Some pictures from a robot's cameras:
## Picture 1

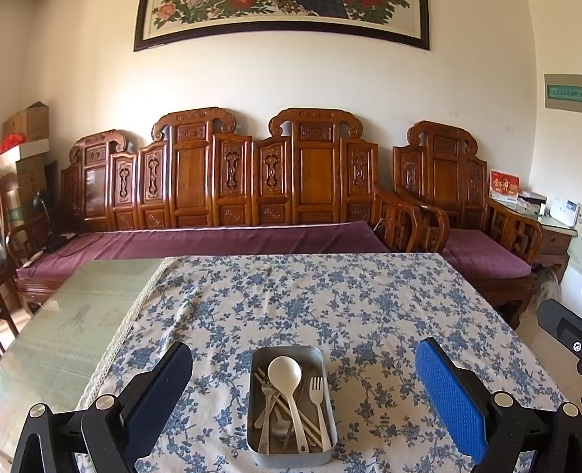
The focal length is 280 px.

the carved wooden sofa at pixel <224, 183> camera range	1.5 m
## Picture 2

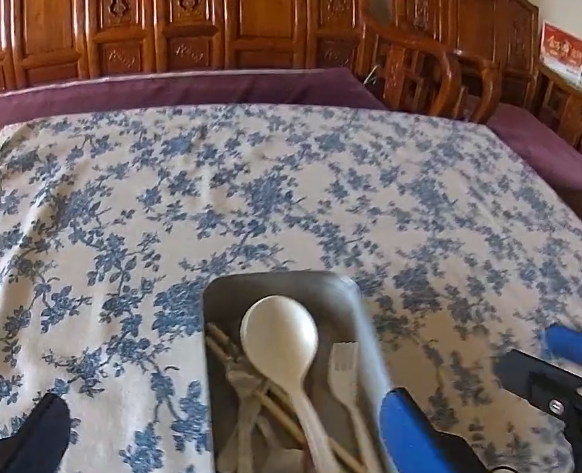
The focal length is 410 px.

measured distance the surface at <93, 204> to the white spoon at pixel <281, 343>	0.3 m
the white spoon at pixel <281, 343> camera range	0.3 m
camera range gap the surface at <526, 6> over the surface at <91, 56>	0.2 m
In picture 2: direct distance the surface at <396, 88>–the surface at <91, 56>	0.9 m
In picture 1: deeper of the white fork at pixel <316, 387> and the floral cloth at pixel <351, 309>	the floral cloth
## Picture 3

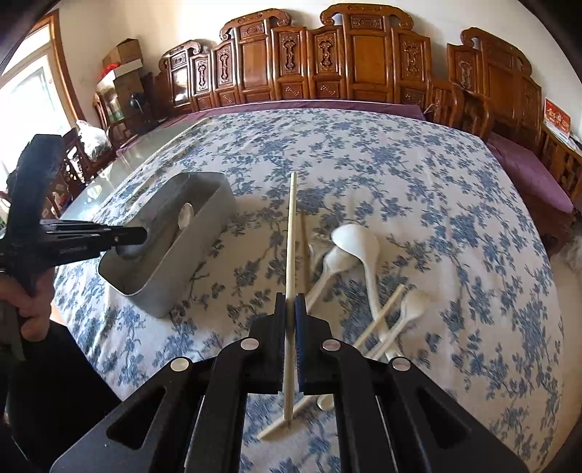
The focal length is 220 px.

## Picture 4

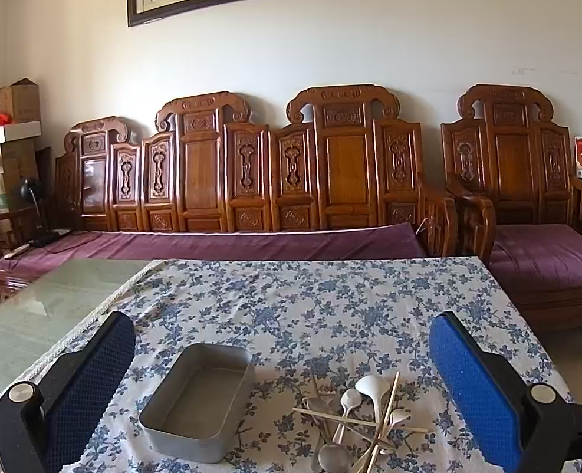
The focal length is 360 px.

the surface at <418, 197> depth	1.6 m
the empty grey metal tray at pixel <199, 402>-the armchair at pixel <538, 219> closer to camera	the empty grey metal tray
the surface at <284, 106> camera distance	1.7 m
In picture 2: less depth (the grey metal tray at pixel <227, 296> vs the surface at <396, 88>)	the grey metal tray at pixel <227, 296>
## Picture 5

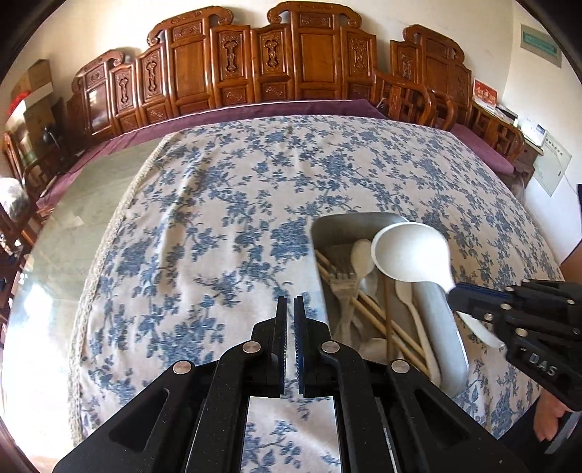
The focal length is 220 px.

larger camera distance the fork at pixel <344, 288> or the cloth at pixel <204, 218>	the cloth
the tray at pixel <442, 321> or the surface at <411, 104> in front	the tray at pixel <442, 321>
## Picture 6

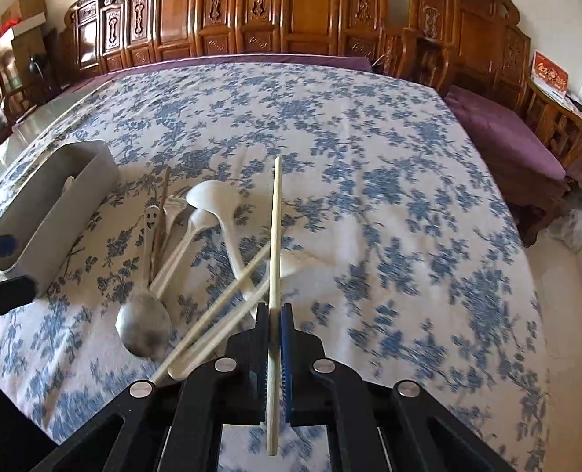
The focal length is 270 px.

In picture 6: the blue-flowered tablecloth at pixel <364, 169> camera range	0.3 m
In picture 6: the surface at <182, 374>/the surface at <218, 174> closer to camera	the surface at <182, 374>
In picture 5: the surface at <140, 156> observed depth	0.5 m
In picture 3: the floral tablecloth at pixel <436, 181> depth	0.3 m
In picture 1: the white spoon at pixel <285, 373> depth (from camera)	0.4 m
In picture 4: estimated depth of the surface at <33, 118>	1.9 m
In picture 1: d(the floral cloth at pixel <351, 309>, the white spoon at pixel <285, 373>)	0.3 m
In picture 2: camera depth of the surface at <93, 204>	0.4 m
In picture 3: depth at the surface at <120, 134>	1.3 m
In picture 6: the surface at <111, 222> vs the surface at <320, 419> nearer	the surface at <320, 419>
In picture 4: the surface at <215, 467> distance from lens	0.4 m
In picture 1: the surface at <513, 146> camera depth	1.5 m
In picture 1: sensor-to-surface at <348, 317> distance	0.6 m
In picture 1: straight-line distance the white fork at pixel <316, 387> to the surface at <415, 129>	1.5 m
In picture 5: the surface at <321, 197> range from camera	0.3 m
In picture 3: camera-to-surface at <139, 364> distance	0.2 m
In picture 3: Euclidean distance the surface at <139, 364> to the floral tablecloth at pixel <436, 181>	0.5 m
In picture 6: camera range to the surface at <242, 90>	0.5 m
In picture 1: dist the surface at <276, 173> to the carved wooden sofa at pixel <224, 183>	0.3 m
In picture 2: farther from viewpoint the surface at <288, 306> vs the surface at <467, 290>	the surface at <467, 290>
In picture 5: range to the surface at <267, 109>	0.9 m
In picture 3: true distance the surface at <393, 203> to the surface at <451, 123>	0.6 m
